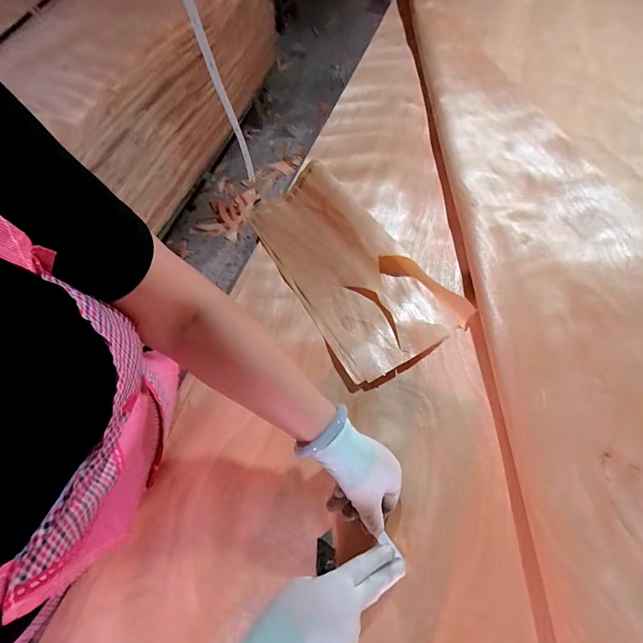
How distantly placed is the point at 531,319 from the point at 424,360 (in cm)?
16.2

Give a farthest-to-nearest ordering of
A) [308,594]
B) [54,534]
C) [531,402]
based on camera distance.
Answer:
[531,402] > [308,594] > [54,534]

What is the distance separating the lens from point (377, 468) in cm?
39.3

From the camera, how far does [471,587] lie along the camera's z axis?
15.62 inches

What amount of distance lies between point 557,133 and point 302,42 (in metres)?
2.200

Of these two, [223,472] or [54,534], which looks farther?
[223,472]

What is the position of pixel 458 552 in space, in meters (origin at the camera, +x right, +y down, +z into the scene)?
(0.160, 0.269, 0.417)

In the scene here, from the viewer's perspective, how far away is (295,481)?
470 millimetres

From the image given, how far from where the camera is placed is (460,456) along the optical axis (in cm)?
46.3

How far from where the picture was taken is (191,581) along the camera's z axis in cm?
41.9

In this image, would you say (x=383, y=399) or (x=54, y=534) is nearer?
(x=54, y=534)

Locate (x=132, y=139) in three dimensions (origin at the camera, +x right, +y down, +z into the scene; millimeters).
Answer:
(-680, -654, 1285)

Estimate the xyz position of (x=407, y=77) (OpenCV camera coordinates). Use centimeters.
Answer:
(20.6, -58.3, 85.4)

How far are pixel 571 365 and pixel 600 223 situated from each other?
301 mm

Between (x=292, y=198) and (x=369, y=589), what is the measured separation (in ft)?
2.027

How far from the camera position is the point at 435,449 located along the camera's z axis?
474mm

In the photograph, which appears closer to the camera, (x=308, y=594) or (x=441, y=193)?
(x=308, y=594)

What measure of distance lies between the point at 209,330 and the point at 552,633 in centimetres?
45.7

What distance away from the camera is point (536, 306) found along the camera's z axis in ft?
1.736

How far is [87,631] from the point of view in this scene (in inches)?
16.28

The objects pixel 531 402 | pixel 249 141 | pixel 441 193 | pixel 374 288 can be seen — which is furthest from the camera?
pixel 249 141

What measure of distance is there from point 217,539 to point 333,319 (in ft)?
1.088

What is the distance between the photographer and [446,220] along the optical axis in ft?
2.127
